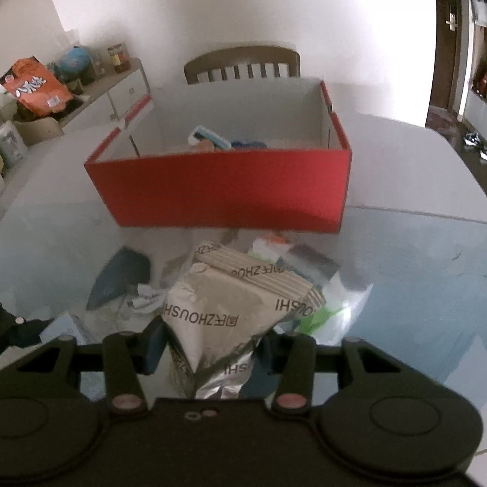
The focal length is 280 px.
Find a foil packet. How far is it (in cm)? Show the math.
Location: (232, 296)
Endpoints: (170, 371), (272, 264)
Size in pixels = √((272 − 170)² + (371 − 264)²) = 148 px
Physical size ≈ 7.1 cm
Distance = focal length × physical size / size in pixels = 280 × 7.1 / 148 = 13.4 cm
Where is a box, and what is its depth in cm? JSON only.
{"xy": [292, 185], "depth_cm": 24.9}
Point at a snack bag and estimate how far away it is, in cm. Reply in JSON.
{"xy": [34, 87], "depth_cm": 59.1}
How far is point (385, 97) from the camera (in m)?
0.866
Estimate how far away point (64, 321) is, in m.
0.167
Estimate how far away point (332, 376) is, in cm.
19.9
